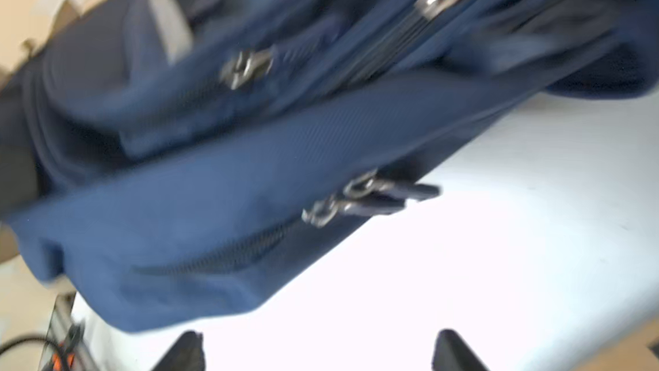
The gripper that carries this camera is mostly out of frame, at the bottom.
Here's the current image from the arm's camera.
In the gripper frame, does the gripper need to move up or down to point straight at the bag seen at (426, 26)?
up
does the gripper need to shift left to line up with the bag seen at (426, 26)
no
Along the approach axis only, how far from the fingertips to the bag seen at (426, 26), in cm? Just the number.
6.8
